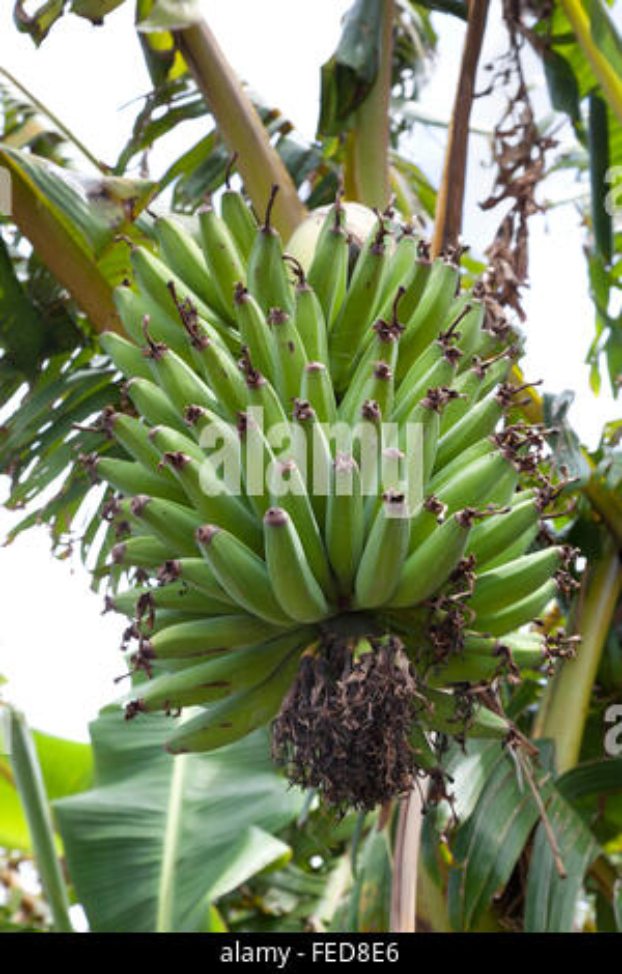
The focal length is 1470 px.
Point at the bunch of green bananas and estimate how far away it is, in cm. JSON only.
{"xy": [318, 502], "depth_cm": 140.5}
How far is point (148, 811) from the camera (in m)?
2.254
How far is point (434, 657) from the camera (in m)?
1.387
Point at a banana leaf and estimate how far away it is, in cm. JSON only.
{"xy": [171, 825], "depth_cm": 224.6}
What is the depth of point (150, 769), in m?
2.304
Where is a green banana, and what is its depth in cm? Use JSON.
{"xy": [220, 674], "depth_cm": 141.2}
